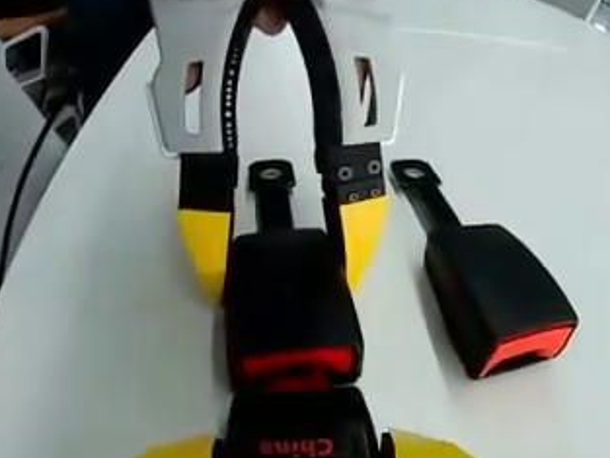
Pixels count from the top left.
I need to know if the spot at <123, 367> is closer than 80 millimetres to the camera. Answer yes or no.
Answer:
No.
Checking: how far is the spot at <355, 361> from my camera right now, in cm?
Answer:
14.2 centimetres.
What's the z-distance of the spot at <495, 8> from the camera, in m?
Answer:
0.726 metres.
